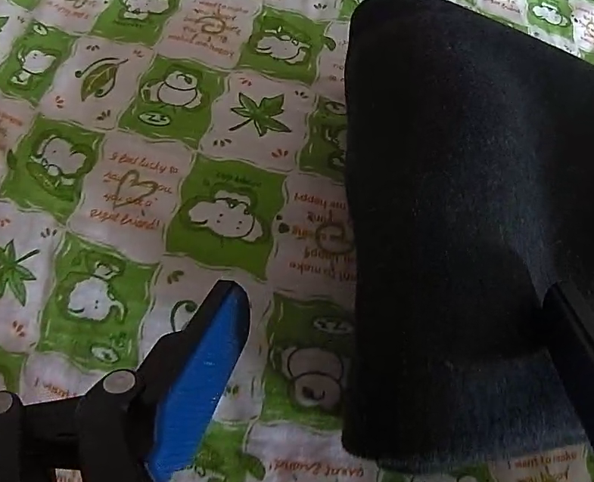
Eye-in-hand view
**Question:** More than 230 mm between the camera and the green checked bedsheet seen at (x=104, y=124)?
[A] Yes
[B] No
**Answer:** [B] No

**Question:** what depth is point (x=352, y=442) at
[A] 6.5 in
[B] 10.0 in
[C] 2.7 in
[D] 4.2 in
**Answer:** [D] 4.2 in

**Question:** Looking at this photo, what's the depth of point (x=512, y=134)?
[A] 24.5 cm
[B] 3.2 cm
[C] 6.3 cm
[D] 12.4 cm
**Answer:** [D] 12.4 cm

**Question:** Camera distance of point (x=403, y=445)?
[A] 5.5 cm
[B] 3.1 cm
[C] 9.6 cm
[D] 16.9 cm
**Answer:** [C] 9.6 cm

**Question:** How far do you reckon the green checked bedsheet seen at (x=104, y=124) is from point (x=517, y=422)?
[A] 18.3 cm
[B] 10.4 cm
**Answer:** [A] 18.3 cm

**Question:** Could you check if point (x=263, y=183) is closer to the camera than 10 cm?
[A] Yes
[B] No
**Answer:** [B] No

